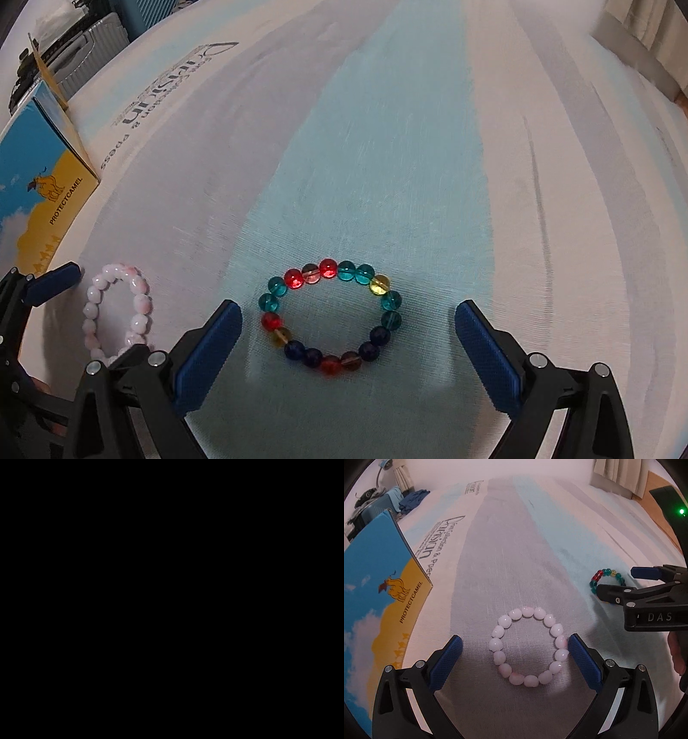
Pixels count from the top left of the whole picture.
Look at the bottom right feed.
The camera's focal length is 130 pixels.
what depth is pixel (436,665) at
Give it in inches. Leave out the unit.
2.5
what depth is pixel (518,674) at
Give it in inches. Leave out the unit.
3.8
what depth is pixel (531,572) at
Give it in inches. Leave out the unit.
6.4
what depth is pixel (424,669) at
Give it in inches. Leave out the unit.
2.2
what depth is pixel (568,560) at
Give it in inches. Leave out the unit.
7.0
what depth is pixel (613,567) at
Give it in inches. Leave out the unit.
6.8
From the viewpoint of this shot, is pixel (524,650) under 9.7 inches away? Return a boolean.
true
What's the 3D distance pixel (613,567) to pixel (524,650) (inches)? Leave out the unit.
7.8
